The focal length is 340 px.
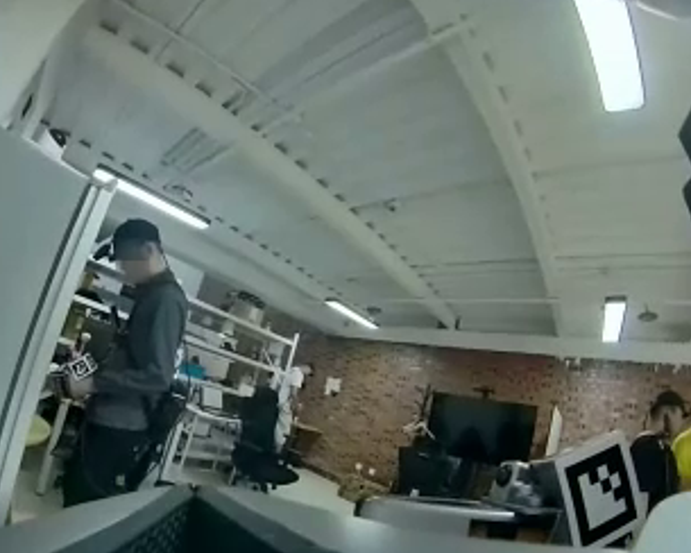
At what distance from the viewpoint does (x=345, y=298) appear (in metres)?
5.03

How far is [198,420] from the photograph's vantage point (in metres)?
3.23

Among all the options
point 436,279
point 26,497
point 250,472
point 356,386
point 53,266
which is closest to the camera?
point 53,266

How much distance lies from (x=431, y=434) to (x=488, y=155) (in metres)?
3.13

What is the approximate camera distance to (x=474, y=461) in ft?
12.54

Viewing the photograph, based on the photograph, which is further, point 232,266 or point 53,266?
point 232,266

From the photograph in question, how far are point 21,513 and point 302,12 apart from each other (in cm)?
317.4

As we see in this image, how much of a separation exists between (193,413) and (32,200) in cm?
318.3

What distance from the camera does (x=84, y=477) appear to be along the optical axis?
857 mm

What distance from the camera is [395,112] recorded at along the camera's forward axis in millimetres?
2198

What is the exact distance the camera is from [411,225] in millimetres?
3415

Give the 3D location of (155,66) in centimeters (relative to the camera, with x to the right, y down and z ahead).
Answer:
(-108.8, -139.7, 180.9)

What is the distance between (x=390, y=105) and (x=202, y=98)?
1212 mm

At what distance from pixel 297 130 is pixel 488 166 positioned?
134.9 cm

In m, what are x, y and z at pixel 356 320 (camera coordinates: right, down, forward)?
(0.177, 0.641, 5.217)

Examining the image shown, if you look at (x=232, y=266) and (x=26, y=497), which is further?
(x=232, y=266)

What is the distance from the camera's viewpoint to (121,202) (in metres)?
3.23

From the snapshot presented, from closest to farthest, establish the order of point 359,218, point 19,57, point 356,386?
point 19,57 → point 359,218 → point 356,386

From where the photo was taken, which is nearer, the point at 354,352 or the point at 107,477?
the point at 107,477

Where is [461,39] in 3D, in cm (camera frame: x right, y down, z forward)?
(56.5, -100.5, 144.6)

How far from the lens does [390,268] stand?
3.87m

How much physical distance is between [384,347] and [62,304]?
5.07 metres

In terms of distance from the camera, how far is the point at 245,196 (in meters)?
3.30
